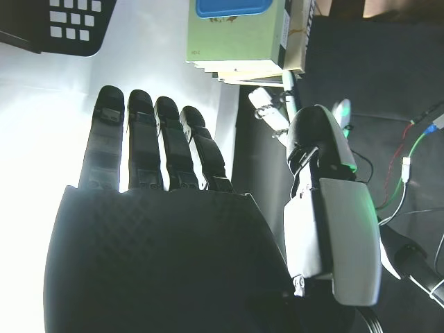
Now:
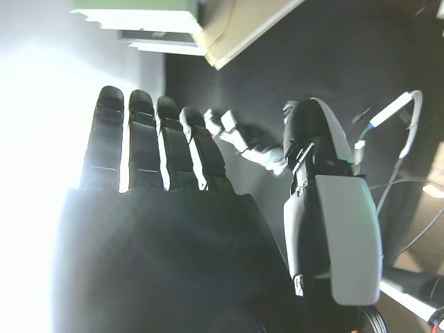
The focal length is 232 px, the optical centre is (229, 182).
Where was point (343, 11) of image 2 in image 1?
[419, 38]
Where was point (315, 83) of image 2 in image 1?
[385, 108]
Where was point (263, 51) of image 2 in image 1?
[333, 79]
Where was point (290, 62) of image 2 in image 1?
[360, 88]
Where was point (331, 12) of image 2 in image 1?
[406, 39]
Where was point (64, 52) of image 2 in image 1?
[170, 86]
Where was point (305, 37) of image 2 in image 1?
[377, 65]
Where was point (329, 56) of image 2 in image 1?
[402, 82]
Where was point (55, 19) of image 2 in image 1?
[168, 63]
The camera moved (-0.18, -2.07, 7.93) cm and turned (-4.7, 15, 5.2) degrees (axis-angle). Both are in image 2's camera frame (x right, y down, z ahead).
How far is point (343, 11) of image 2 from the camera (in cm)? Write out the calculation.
In image 1: (419, 38)
Lens distortion: too large to triangulate
Depth ≈ 74.3 cm
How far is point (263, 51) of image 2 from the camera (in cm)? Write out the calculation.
In image 1: (333, 79)
Lens distortion: small
With the camera's turn undone = (333, 79) rotated by (4.7, -15, -5.2) degrees = (259, 58)
Disparity in y = 58 - 51 = 7 px, too small to triangulate
Depth ≈ 78.7 cm
